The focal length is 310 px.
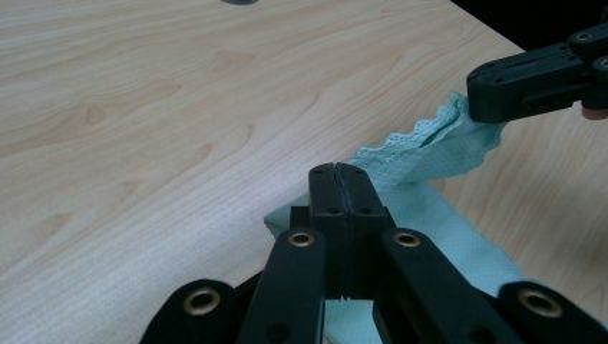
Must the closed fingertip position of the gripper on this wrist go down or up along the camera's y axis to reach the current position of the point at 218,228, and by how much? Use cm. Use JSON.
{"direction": "down", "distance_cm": 2.4}

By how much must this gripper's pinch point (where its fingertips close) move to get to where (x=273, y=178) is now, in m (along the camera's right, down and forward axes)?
(-0.029, -0.004, 0.083)

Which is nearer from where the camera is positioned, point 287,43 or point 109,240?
point 109,240

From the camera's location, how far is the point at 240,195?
0.610 ft

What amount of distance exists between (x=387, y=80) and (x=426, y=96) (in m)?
0.037

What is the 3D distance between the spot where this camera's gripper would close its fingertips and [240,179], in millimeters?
92

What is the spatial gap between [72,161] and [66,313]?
0.275 ft

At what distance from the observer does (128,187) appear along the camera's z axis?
0.573 feet

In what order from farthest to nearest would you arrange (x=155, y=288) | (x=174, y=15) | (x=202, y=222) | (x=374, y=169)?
(x=174, y=15), (x=202, y=222), (x=155, y=288), (x=374, y=169)

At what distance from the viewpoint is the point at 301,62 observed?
0.267m

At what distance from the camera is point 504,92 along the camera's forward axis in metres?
0.132

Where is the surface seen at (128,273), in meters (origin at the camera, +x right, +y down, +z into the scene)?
(-0.086, 0.049, 0.151)

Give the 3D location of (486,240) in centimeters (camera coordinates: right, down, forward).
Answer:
(11.7, 4.4, 19.9)

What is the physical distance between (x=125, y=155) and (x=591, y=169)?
36.4 centimetres

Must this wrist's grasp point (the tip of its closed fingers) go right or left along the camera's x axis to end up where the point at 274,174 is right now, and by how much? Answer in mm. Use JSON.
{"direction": "left", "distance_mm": 28}

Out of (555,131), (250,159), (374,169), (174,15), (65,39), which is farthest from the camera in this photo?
(555,131)

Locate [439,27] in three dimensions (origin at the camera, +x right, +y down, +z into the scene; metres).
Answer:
(0.153, -0.164, 0.351)

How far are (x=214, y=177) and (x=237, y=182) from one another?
0.047 ft

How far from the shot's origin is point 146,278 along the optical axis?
151mm

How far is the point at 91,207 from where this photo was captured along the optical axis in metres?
0.164

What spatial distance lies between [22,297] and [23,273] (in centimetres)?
1.1

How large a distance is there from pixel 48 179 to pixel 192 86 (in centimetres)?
10.6

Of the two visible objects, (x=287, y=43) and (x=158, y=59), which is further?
(x=287, y=43)

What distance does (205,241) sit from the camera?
0.167m

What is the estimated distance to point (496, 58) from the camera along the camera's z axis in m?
0.339

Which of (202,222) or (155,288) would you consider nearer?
(155,288)

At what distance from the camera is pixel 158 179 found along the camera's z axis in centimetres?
18.1
